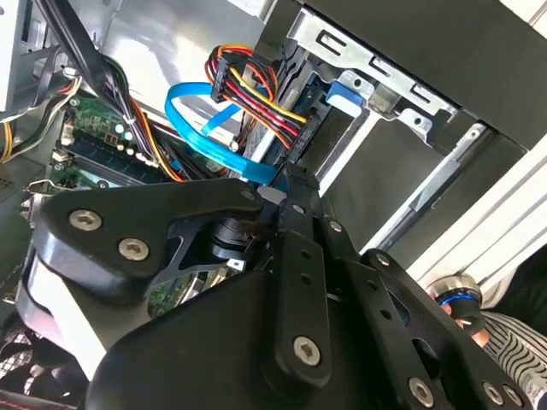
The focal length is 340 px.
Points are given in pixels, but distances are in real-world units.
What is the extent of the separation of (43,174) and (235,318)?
1.124 ft

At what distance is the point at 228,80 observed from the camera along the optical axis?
16.1 cm

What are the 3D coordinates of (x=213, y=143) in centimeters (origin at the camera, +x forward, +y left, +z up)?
(16.0, 2.8, 2.8)

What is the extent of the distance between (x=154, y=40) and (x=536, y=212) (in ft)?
1.44

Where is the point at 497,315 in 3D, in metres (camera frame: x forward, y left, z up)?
(0.722, -0.485, -0.244)

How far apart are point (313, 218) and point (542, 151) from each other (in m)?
0.34

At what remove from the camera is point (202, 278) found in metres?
0.33

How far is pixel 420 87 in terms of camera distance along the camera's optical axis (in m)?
0.14

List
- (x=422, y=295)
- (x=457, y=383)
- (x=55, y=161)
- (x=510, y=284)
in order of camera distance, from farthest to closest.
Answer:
(x=510, y=284) → (x=55, y=161) → (x=422, y=295) → (x=457, y=383)

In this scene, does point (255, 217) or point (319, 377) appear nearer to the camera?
point (319, 377)

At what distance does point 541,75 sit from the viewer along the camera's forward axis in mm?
137

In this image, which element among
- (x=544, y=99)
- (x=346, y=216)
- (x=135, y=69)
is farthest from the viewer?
(x=135, y=69)

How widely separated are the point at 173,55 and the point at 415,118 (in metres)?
0.22

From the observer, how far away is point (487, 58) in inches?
5.23

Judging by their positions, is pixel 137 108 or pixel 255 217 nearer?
pixel 255 217

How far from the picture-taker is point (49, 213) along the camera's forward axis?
7.1 centimetres

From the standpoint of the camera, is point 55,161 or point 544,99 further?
point 55,161

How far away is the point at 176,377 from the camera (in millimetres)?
57

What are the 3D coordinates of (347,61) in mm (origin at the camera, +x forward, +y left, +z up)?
(139, -31, 58)

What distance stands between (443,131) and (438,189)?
0.098 ft

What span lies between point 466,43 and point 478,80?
0.055 feet

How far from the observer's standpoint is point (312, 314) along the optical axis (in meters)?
0.07

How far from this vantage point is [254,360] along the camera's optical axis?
0.07 meters
